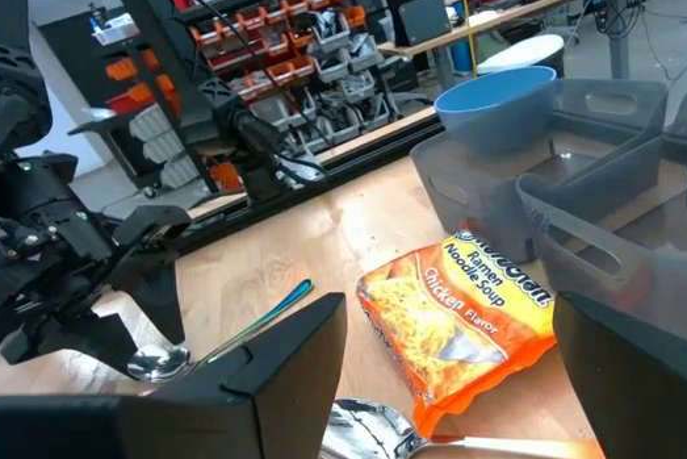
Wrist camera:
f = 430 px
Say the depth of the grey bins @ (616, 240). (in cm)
20.2 cm

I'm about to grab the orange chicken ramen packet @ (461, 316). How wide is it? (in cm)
10.1 cm

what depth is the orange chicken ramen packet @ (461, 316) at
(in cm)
26.2 cm

